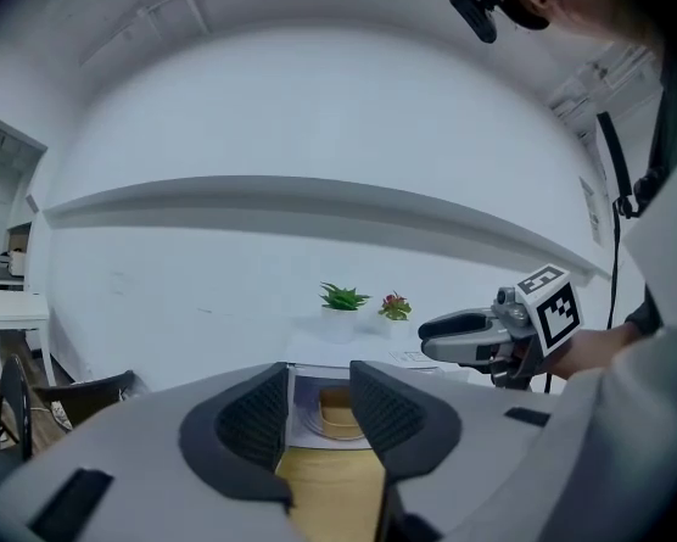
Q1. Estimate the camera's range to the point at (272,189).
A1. I'd say 24.8 in.

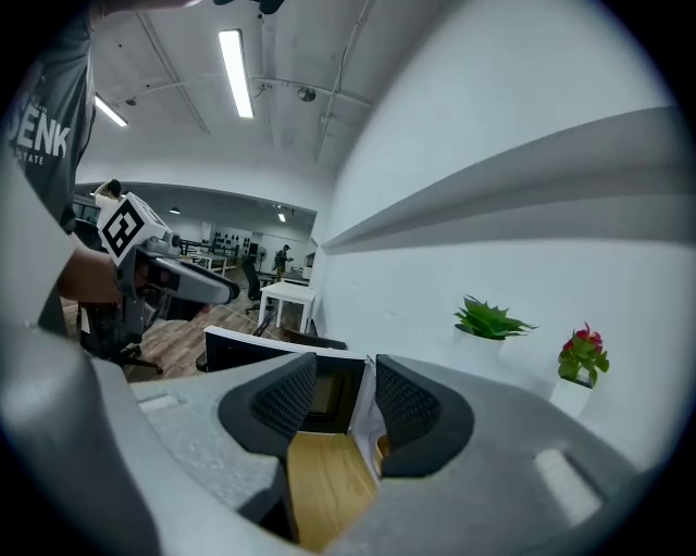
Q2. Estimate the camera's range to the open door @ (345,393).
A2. I'd say 13.0 in.

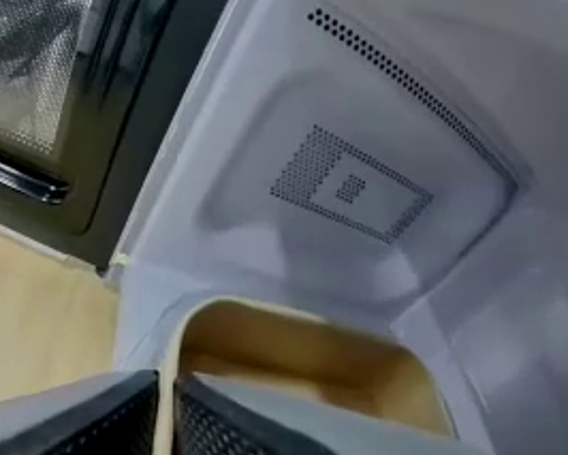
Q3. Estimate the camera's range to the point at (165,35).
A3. I'd say 5.5 in.

